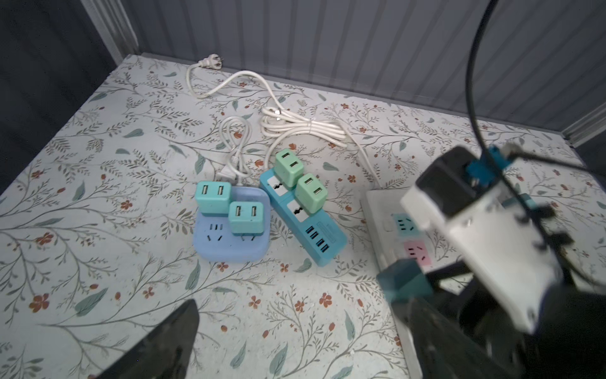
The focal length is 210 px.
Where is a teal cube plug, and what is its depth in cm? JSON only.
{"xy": [310, 191], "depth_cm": 27.7}
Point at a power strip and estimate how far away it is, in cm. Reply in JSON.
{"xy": [314, 229], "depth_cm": 30.1}
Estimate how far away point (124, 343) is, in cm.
23.3
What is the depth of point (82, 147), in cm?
34.4
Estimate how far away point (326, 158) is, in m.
0.412
